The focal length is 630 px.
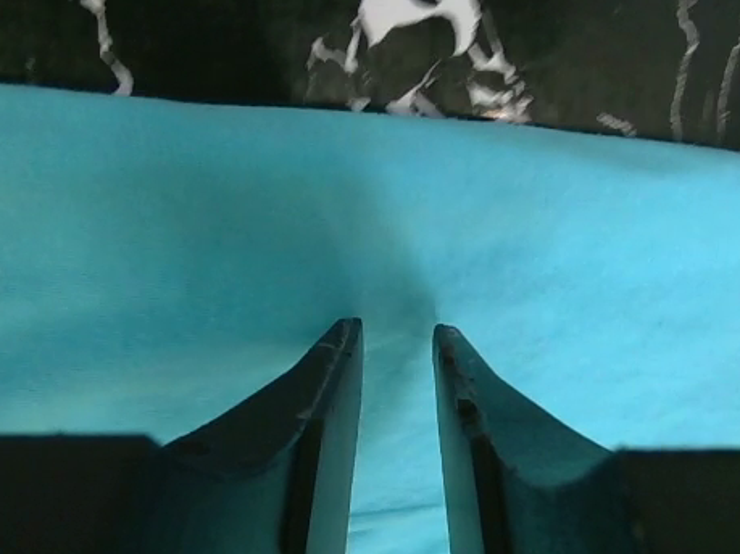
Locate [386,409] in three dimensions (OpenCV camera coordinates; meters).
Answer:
(0.004, 0.034, 0.163)

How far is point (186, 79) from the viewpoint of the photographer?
125 millimetres

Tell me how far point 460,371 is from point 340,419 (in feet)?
0.074

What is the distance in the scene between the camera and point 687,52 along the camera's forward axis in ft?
0.520

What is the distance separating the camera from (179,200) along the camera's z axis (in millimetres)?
131

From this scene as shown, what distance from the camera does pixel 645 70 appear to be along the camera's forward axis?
0.515 feet

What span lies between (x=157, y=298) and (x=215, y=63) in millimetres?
50

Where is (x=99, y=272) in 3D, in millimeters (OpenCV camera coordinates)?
(-55, -1, 131)

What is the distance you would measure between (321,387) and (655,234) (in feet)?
0.374

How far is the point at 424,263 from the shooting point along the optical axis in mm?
152

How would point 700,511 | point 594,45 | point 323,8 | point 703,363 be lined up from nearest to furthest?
1. point 700,511
2. point 323,8
3. point 594,45
4. point 703,363

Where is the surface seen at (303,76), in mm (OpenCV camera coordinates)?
(-14, -42, 132)

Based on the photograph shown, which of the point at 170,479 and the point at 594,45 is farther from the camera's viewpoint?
the point at 594,45

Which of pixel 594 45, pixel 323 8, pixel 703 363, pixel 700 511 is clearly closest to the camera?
pixel 700 511

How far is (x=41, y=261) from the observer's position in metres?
0.127

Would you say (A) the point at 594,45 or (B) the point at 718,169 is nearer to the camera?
(A) the point at 594,45

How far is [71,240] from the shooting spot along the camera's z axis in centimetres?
12.7

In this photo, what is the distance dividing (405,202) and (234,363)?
54mm

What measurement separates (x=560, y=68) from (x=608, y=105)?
0.018 m

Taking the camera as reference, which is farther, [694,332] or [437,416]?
[694,332]

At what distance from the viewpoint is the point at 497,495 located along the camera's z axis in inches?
2.42

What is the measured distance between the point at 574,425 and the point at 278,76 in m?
0.130

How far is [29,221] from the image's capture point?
12.4 cm
